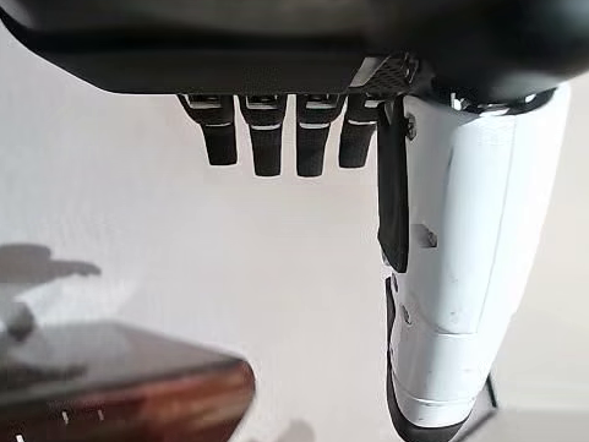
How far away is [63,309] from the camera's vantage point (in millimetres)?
383

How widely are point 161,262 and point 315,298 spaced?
26.2 centimetres

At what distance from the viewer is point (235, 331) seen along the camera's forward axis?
51.6 cm

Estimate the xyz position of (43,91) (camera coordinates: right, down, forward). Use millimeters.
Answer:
(-266, -138, 412)

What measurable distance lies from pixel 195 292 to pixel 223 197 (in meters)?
0.136

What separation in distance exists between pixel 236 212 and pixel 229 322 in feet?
0.490

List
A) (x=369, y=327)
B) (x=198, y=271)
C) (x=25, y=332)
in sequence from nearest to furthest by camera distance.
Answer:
(x=25, y=332)
(x=198, y=271)
(x=369, y=327)

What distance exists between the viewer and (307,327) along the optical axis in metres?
0.607

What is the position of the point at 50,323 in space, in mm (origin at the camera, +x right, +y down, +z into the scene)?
(-226, 95, 372)

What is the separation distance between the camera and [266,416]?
52.0cm

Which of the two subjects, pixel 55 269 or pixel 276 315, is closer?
pixel 55 269

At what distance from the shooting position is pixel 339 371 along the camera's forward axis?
2.079 ft

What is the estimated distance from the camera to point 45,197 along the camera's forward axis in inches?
15.47

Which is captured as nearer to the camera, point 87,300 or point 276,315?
point 87,300

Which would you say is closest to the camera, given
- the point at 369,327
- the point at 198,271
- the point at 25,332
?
the point at 25,332

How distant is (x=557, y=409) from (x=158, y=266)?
40.25 inches

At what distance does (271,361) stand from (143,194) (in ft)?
0.907

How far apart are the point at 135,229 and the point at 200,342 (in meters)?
0.153

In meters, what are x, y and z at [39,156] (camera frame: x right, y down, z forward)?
(-0.258, -0.066, 0.397)

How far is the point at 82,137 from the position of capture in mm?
430

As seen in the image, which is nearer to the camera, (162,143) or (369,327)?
(162,143)

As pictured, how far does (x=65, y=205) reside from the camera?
15.94 inches

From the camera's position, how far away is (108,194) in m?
0.437
